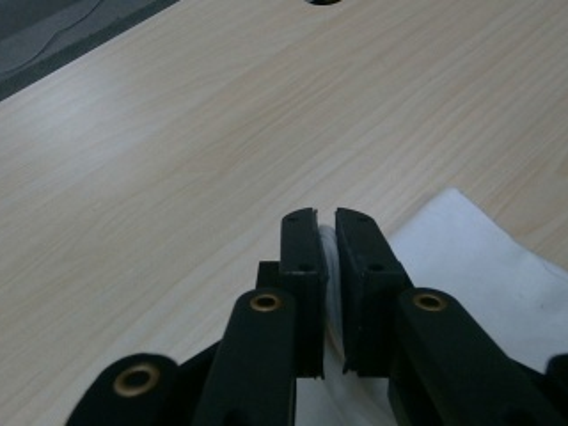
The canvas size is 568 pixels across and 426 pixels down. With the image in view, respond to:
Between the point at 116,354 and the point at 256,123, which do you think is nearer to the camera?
the point at 116,354

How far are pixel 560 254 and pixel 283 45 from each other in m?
0.26

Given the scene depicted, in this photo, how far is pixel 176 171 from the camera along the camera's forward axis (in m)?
0.28

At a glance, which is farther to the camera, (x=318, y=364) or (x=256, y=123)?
(x=256, y=123)

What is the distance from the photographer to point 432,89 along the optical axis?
300 mm

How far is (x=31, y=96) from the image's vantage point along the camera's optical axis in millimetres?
327

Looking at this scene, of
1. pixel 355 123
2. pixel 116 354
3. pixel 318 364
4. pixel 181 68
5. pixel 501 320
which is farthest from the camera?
pixel 181 68

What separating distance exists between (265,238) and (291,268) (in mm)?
175

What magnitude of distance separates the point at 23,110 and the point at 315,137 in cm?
24.0

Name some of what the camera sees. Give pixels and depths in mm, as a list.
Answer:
- cloth (485, 284): 214 mm

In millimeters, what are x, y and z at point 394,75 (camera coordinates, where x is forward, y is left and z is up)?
(309, -90, 111)

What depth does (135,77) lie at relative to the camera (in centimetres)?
32.8

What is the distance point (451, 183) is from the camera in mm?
261

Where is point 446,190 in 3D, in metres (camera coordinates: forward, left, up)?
(0.256, -0.109, 0.015)

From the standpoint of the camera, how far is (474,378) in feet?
0.17

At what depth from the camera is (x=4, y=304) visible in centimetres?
24.6

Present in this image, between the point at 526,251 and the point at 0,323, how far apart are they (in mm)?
323

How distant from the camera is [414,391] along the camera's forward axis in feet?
0.21
